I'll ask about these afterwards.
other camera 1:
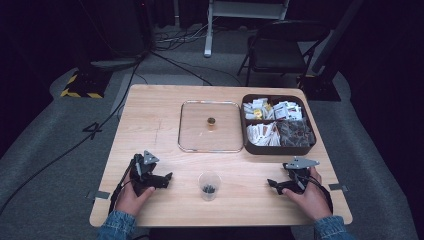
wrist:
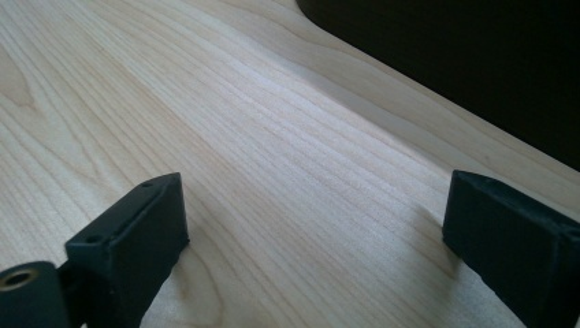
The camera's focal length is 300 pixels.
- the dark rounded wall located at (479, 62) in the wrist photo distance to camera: 10.7 cm.
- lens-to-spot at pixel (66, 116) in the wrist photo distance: 12.2 cm.
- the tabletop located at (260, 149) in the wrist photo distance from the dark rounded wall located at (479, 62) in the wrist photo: 8.6 cm.
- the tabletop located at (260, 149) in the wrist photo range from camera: 11.5 cm.
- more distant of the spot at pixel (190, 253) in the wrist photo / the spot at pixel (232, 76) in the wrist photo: The spot at pixel (232, 76) in the wrist photo.
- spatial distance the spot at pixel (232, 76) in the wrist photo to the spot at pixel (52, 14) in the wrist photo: 10.6 cm.
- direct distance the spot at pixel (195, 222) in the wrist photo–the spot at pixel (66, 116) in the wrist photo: 7.5 cm.
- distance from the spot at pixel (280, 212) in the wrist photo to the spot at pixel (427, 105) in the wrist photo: 7.7 cm.
